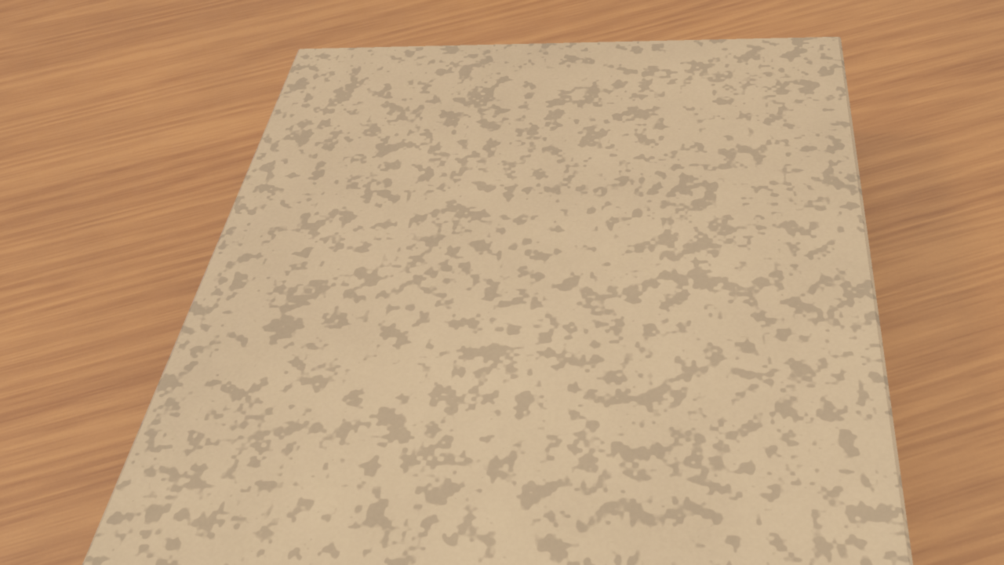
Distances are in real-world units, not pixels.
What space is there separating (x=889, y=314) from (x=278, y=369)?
13.7 cm

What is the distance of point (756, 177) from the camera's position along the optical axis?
276mm

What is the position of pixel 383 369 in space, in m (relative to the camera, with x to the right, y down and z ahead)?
(-0.023, 0.017, 0.245)

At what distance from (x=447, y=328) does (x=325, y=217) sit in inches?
1.87

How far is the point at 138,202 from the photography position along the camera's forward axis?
13.45 inches

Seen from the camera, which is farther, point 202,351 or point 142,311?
point 142,311

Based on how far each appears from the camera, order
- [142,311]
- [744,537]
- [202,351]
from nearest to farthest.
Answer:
1. [744,537]
2. [202,351]
3. [142,311]

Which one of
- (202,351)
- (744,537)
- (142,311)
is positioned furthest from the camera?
(142,311)

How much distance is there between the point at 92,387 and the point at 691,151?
14.9 cm

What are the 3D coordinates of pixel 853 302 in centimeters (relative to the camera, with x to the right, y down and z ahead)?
(6.9, 0.4, 24.5)

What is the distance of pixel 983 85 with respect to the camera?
1.118 feet

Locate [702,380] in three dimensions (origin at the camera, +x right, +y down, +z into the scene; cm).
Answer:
(3.8, 1.8, 23.5)

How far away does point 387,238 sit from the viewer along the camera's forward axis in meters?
0.274

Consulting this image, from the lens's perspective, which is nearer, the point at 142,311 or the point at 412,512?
the point at 412,512

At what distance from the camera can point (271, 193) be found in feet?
0.950

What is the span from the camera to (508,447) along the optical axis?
8.96 inches

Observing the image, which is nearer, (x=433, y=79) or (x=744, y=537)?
(x=744, y=537)

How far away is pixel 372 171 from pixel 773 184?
3.61 inches

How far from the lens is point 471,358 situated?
0.245 meters

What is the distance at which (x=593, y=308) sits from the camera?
0.251 meters

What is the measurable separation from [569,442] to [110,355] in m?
0.129

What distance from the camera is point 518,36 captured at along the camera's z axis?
383 millimetres
